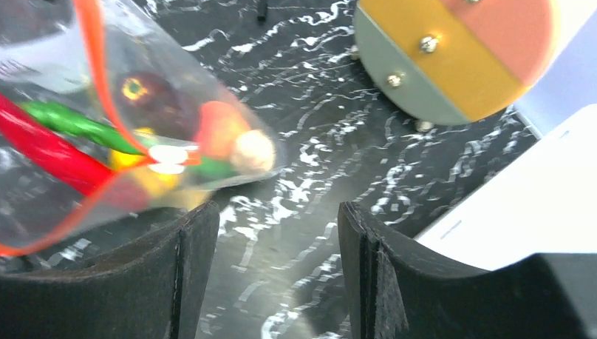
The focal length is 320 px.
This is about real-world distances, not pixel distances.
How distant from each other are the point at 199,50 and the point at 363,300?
0.440 m

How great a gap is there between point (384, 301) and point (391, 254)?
0.012 meters

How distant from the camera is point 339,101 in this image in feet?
1.585

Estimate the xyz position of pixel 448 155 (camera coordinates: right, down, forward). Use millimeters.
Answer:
(235, -21, 503)

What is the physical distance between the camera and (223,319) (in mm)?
354

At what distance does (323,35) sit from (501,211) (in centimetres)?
36.2

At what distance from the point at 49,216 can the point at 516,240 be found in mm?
483

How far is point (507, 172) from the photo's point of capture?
334 mm

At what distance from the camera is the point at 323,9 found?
1.749 ft

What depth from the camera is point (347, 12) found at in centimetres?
54.4

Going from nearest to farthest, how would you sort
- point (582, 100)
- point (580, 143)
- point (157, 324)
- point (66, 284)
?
1. point (66, 284)
2. point (157, 324)
3. point (580, 143)
4. point (582, 100)

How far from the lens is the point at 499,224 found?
1.008 feet

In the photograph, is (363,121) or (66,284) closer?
(66,284)

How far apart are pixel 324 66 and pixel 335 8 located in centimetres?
12.4

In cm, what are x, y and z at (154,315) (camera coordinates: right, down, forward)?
(-3.4, 3.5, 7.6)

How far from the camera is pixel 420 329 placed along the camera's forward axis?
6.1 centimetres

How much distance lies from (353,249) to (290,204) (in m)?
0.305

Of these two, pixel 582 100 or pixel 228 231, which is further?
pixel 582 100

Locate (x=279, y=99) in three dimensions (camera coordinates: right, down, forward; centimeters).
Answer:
(-2.7, -10.0, 45.8)

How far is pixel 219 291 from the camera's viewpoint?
1.186 feet

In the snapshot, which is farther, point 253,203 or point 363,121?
point 363,121

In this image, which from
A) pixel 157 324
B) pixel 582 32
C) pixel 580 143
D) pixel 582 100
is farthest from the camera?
pixel 582 100

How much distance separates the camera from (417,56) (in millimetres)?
402
